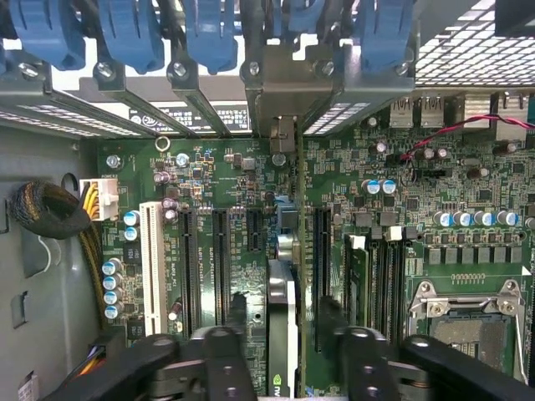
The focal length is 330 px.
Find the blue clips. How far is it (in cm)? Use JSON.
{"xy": [135, 34], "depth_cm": 7.6}
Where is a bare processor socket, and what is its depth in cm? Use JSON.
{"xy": [464, 322], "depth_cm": 20.9}
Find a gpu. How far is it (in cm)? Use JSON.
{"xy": [283, 276], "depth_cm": 14.2}
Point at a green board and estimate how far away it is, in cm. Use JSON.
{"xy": [233, 209], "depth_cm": 20.2}
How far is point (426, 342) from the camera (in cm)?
10.1
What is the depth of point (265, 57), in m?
0.088
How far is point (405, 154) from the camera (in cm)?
18.2
